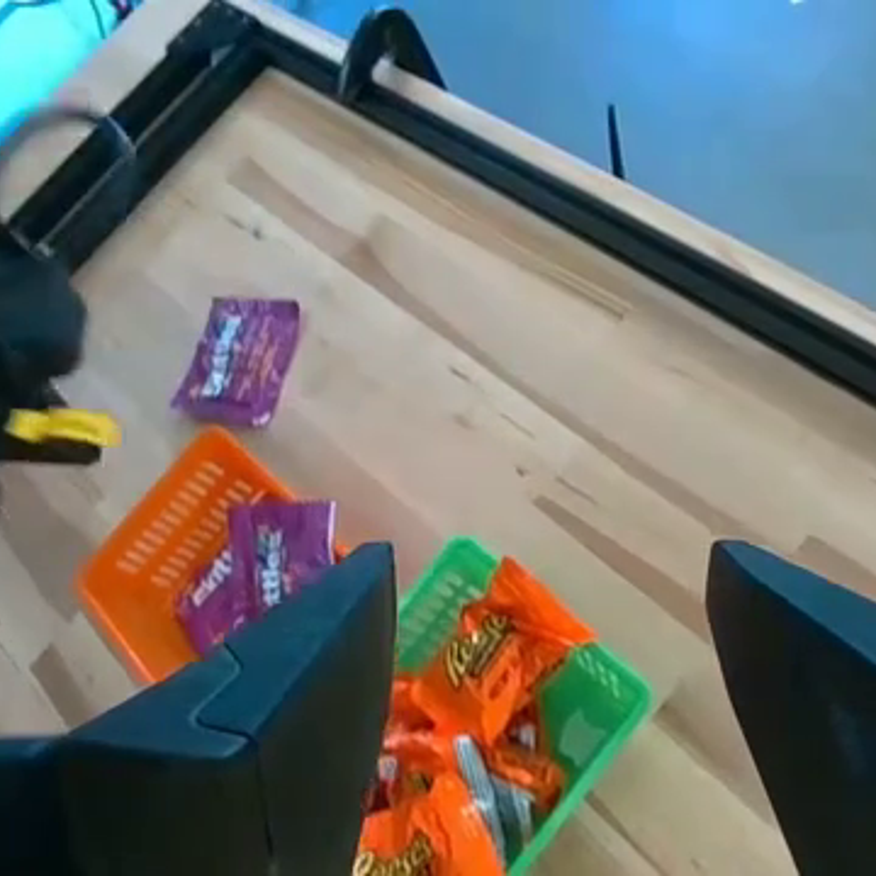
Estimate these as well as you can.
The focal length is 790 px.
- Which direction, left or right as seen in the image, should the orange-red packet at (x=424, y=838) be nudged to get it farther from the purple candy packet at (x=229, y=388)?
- right
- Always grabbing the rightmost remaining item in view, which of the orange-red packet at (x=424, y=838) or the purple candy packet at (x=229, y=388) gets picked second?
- the purple candy packet
